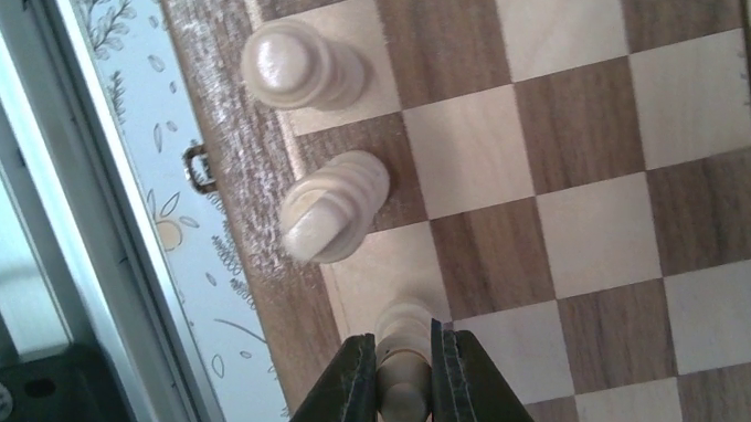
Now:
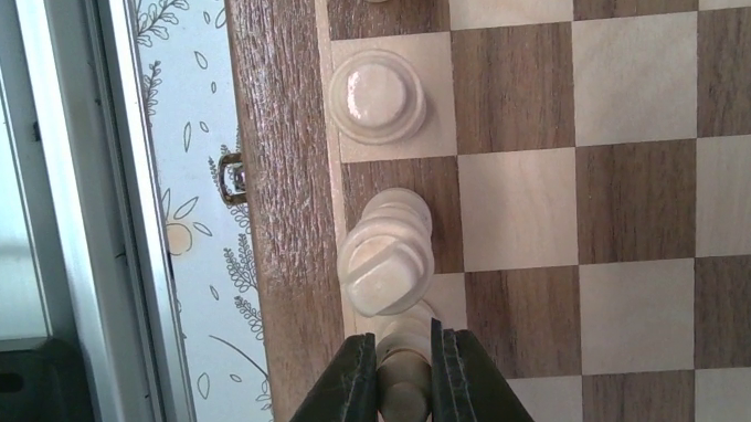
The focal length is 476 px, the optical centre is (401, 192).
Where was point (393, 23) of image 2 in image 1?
out of view
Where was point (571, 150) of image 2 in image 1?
[509, 87]
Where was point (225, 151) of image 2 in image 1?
[193, 145]
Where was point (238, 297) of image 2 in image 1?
[233, 280]
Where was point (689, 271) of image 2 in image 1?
[643, 184]
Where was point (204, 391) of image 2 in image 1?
[220, 371]
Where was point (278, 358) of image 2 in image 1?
[273, 327]
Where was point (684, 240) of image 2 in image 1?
[632, 155]
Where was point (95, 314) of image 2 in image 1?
[107, 316]
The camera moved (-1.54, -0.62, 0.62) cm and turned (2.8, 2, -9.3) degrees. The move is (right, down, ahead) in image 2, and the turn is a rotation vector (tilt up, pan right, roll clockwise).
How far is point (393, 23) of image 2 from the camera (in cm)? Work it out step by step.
Match in image 1: out of view, so can't triangulate
Depth: about 11.7 cm
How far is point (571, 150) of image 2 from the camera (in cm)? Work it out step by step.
Match in image 1: (509, 87)
Lens distortion: small
Corrected for the turn = (509, 87) rotated by (-2.8, -2, 9.3) degrees = (504, 129)
Disparity in x = 504 - 571 = -67 px
Pixels from centre = 504 - 401 = 103 px
Depth = (focal length * move right - pixels from centre * move ahead) / disparity = (476 * (-1.54) - 103 * 0.62) / (-67) = (-733.04 - 63.86) / (-67) = -796.9 / (-67) = 11.9 cm
